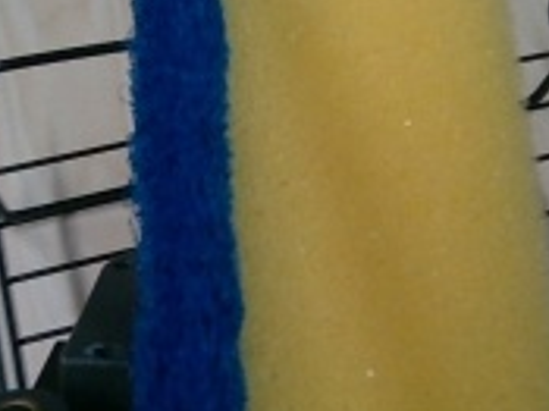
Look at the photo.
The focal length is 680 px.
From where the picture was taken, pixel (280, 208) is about 67 mm away.
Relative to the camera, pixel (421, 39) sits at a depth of 74 mm.
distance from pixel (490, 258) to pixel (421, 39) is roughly 24 mm
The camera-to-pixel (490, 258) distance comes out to 68 mm.
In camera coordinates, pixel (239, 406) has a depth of 61 mm.
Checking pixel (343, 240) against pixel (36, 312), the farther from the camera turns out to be pixel (36, 312).
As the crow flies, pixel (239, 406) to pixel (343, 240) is 19 mm.
